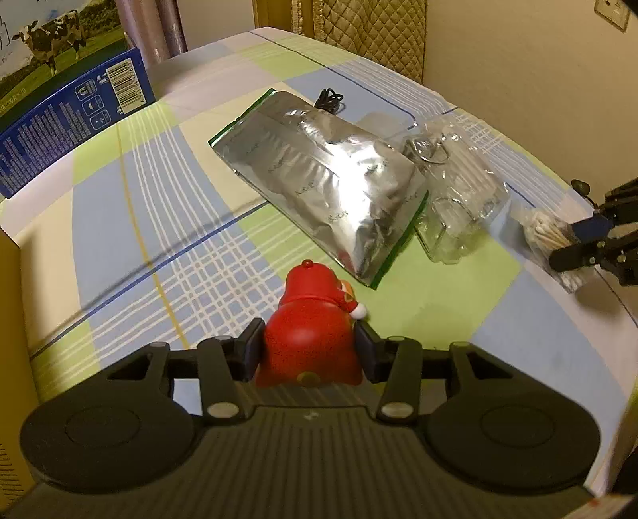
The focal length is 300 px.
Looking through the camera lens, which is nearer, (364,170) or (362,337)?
(362,337)

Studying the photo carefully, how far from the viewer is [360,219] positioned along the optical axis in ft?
0.602

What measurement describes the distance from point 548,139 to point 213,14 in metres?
1.026

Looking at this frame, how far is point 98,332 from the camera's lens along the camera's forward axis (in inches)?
6.72

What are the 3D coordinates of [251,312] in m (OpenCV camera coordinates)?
(-0.038, 0.038, 0.181)

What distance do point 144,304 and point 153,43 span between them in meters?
1.387

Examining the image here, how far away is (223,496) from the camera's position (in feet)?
0.116

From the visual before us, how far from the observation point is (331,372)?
0.355 feet

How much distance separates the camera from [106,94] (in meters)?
0.280

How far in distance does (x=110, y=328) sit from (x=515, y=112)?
3.114 feet

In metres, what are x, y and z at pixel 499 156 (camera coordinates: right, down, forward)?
(0.204, -0.104, 0.264)

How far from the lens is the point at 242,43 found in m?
0.451

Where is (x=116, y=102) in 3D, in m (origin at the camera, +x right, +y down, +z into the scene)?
(-0.265, -0.203, 0.297)

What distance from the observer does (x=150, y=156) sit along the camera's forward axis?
26.9 centimetres

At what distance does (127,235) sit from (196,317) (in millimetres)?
106

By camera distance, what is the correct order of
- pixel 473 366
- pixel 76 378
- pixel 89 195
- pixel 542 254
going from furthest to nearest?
pixel 89 195 > pixel 542 254 > pixel 76 378 > pixel 473 366

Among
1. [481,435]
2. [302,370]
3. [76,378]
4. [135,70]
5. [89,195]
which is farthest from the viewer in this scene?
[135,70]

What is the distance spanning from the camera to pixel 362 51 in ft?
2.033

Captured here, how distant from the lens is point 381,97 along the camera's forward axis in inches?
12.49

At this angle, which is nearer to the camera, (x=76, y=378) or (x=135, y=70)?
(x=76, y=378)

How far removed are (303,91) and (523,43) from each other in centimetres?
65.3

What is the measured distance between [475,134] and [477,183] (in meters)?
0.160

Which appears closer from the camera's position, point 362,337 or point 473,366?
point 473,366
